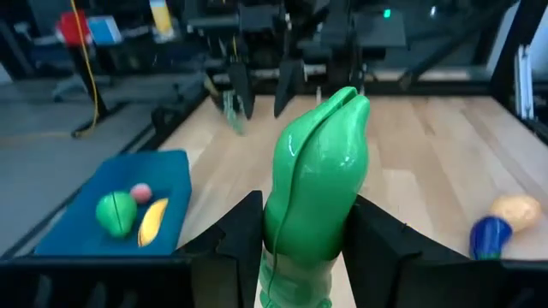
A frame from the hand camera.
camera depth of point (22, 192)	1845 millimetres
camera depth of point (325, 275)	102 millimetres
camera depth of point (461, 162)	450 millimetres
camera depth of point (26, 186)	1888 millimetres
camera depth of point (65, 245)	310 millimetres
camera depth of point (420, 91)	674 millimetres
